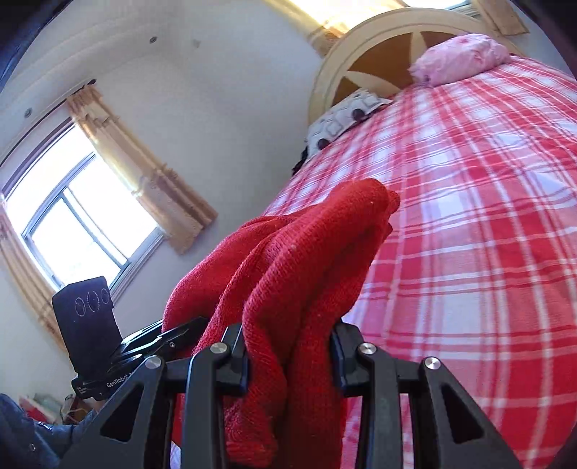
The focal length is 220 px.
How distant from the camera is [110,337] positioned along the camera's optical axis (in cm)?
16.7

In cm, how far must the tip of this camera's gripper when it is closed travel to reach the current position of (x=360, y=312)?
14.9

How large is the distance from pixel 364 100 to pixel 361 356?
1301 millimetres

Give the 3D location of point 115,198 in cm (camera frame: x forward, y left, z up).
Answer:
(128.1, 135.3, 38.5)

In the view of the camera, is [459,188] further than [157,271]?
No

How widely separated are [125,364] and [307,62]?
6.255 ft

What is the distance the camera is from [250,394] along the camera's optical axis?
0.072m

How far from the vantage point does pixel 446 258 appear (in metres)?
0.204

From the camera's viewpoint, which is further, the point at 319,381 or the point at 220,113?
the point at 220,113

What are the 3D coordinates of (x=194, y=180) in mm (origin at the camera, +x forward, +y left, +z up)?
(1599, 769, 547)

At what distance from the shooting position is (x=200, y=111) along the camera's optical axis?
5.538 feet

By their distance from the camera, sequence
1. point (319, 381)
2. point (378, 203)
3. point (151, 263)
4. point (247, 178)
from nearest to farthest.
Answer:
point (319, 381) → point (378, 203) → point (151, 263) → point (247, 178)

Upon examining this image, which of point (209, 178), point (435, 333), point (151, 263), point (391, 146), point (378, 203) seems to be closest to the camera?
point (378, 203)

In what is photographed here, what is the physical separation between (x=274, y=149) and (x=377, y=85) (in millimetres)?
1239

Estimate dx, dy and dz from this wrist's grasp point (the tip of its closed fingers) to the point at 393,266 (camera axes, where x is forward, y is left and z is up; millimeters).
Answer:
(131, -129, 13)

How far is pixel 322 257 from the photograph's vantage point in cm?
9.3

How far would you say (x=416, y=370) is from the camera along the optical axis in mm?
67

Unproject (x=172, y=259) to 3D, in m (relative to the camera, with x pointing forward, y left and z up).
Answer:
(1.473, 0.872, -0.081)

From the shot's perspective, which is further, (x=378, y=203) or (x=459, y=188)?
(x=459, y=188)

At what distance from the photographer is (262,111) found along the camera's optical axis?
1.793 m

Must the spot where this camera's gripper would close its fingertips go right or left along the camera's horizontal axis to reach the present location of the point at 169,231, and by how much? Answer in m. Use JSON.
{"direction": "left", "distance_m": 0.868}

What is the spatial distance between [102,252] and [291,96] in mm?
1950

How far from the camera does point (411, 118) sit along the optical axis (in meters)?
0.586

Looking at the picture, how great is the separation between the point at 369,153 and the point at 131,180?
1553mm

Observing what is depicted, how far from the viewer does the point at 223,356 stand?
7.4 cm

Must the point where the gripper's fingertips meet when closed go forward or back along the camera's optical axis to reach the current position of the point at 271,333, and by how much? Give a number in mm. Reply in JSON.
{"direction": "back", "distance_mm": 42}

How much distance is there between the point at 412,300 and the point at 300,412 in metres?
0.182
